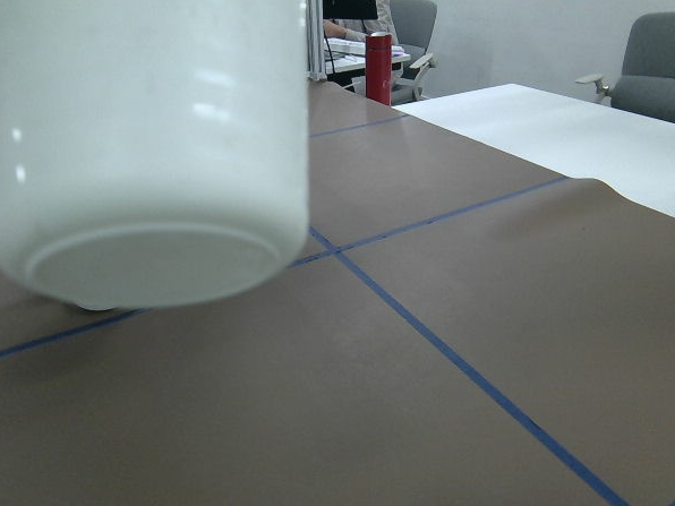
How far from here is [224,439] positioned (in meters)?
0.392

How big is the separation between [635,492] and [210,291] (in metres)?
0.310

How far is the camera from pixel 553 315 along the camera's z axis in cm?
50.6

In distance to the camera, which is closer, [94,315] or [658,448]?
[658,448]

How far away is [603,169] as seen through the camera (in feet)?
3.522

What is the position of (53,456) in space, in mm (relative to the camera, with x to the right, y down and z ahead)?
(-209, 150, 384)

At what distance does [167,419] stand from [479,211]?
1.559 ft

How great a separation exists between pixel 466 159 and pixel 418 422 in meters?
0.570

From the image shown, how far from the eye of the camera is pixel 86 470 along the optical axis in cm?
37.2

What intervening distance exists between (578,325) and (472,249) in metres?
0.159

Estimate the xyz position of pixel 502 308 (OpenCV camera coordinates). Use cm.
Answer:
(16.2, 5.5, 51.8)

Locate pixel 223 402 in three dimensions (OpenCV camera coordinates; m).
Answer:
(-0.092, 0.121, 0.425)

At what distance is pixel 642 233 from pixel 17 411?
680 millimetres

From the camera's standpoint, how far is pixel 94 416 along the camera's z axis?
1.364 ft

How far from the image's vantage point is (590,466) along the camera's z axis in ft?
1.183

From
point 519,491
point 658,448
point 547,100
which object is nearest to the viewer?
point 519,491

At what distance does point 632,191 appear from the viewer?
0.979 metres

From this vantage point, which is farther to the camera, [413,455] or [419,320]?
[419,320]

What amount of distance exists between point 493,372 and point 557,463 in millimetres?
92

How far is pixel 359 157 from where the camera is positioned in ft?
2.938

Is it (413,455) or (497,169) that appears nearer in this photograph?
(413,455)

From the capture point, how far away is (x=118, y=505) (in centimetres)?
34.8

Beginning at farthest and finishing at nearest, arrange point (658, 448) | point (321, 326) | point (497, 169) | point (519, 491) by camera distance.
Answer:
1. point (497, 169)
2. point (321, 326)
3. point (658, 448)
4. point (519, 491)
